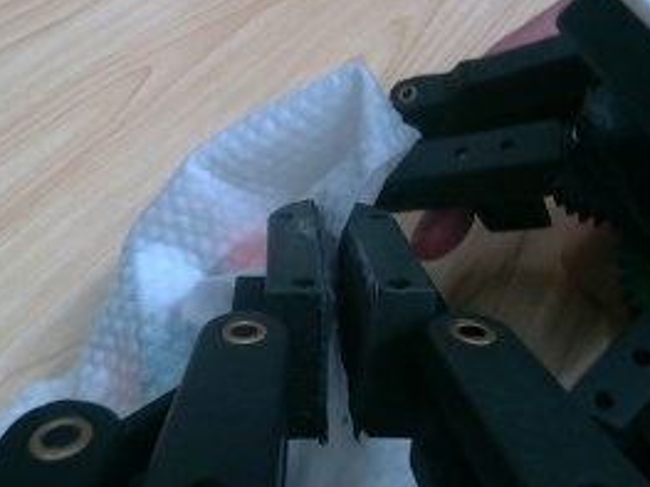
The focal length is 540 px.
- What's the range from the camera to the white wet wipe at (x=248, y=194)?
- Maybe 132 millimeters.
- Find the real distance, not the image one, between the white wet wipe at (x=248, y=194) and pixel (x=201, y=6).
- Around 149 millimeters, point to point.
- Estimate the distance that separates pixel (x=127, y=196) and pixel (x=137, y=347).
- It comes to 69 millimeters.
- What is the distance between the camera and pixel (x=470, y=154)?
- 128 millimeters.
- Estimate the distance from the camera to pixel (x=421, y=11).
- It's about 261 millimeters away.
- Ranking pixel (x=201, y=6) and pixel (x=137, y=347) by distance from the camera, which comes out farther?
- Looks like pixel (x=201, y=6).
